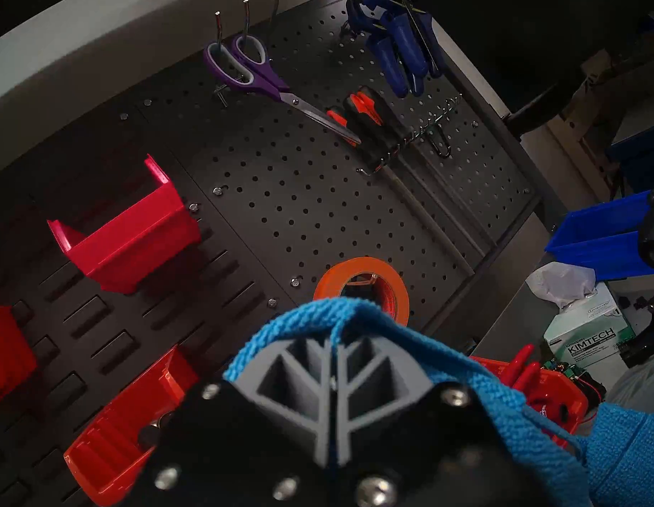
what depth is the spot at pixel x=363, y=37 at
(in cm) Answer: About 53.8 centimetres.
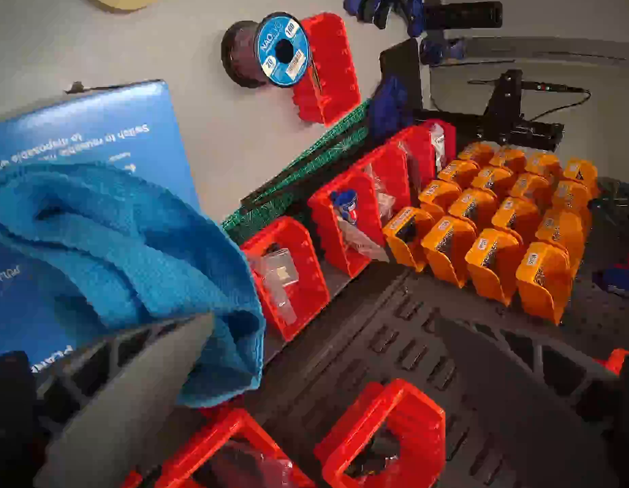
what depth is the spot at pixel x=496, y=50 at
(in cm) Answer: About 190.3 centimetres.
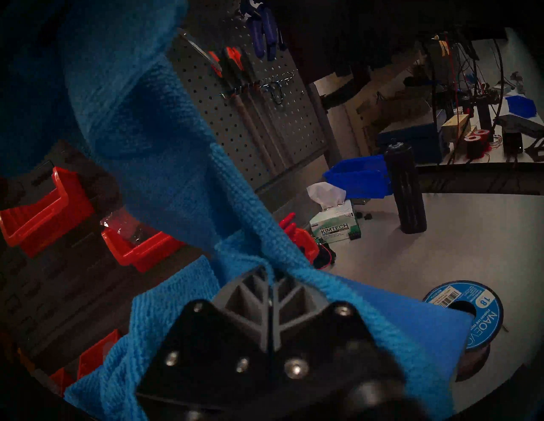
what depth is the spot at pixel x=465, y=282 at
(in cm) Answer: About 20.9 centimetres.
